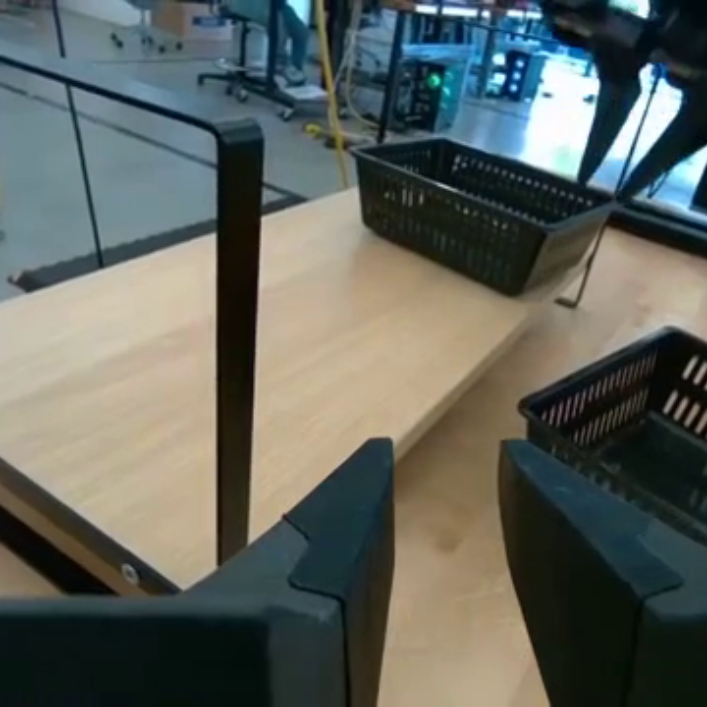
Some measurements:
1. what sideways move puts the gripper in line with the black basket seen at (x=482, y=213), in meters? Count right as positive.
0.047
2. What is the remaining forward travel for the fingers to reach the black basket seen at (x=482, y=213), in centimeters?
29.0
